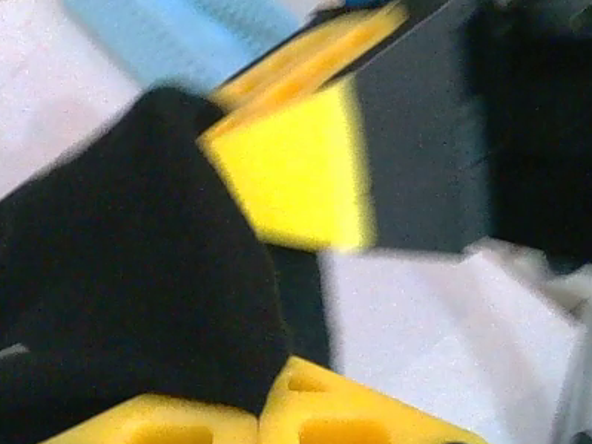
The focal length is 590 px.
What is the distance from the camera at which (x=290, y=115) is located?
111 mm

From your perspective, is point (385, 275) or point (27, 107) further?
point (385, 275)

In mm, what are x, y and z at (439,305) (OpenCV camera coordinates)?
(139, 80, 589)

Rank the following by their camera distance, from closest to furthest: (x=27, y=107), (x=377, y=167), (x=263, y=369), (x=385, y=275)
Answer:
(x=263, y=369), (x=377, y=167), (x=27, y=107), (x=385, y=275)

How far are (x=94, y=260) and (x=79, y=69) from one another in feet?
1.779

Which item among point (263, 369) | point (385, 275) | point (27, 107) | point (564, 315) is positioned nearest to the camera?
point (263, 369)

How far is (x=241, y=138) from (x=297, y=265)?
0.094 feet

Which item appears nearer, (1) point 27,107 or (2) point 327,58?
(2) point 327,58

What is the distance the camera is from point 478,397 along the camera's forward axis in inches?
20.67

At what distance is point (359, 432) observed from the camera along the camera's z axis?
0.075 meters

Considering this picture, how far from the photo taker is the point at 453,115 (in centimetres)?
12.8

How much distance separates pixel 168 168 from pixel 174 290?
2.4 cm

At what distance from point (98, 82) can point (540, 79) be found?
0.535 meters

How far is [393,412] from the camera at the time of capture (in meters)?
0.075

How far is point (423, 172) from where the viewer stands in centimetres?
12.6

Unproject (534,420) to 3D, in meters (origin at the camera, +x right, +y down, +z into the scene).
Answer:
(0.206, 0.171, 0.537)

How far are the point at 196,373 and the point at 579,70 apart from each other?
0.335 ft

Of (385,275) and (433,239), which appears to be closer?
(433,239)

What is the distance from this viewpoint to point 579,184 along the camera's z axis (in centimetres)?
13.3

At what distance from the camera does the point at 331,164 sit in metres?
0.113

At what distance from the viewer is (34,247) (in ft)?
0.375

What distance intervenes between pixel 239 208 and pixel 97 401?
37 millimetres

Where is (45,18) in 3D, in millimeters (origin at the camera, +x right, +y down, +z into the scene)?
(-282, -228, 618)
